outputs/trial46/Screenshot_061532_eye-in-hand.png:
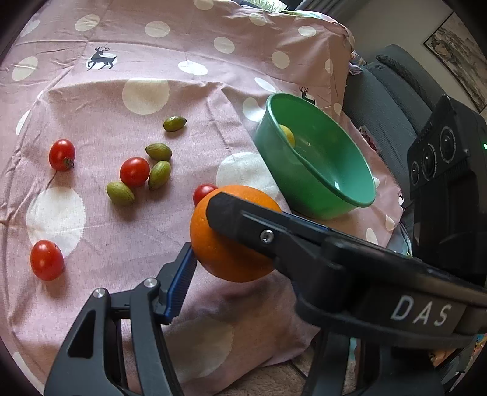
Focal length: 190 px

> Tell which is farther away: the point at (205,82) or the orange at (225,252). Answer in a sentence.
I'd go with the point at (205,82).
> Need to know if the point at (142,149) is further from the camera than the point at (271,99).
No
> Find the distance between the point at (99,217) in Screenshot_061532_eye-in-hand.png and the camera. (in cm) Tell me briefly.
Somewhere near 12.5 cm.
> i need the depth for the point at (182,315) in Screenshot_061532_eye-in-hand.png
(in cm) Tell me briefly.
Depth: 9.5 cm.
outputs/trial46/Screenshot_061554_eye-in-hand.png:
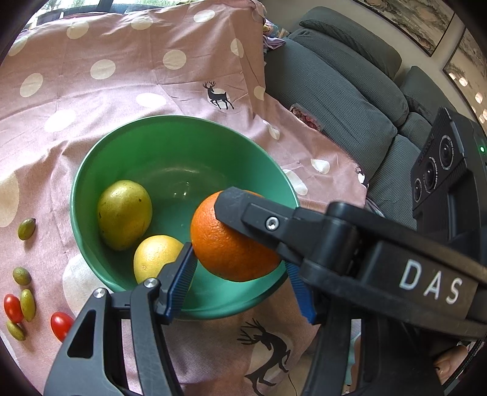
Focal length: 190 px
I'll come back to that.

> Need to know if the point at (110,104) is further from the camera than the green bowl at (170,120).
Yes
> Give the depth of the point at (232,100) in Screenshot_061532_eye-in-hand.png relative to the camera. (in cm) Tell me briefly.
Depth: 26.7 cm.
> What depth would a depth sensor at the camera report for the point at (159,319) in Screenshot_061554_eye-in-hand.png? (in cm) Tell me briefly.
Maybe 6.0 cm.
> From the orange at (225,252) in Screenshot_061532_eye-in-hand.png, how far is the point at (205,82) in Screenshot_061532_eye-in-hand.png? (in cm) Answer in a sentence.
The distance is about 26.1 cm.
